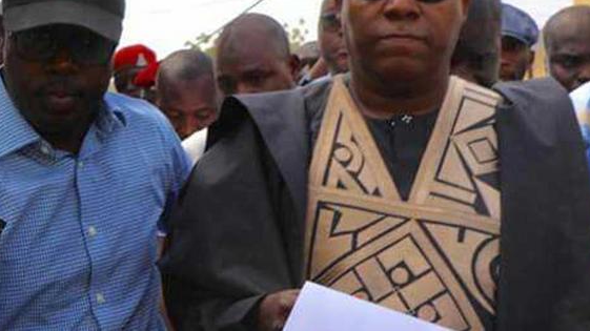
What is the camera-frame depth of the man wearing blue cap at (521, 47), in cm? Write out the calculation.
Opposite edges: (519, 8), (517, 80)
Real size across the view ≈ 32.6 cm
Size in the image = √((519 − 517)² + (80 − 8)²) = 72 px
Focal length ≈ 1080 px
Distance from the camera = focal length × real size ÷ size in the image = 1080 × 32.6 ÷ 72 = 489.0 cm
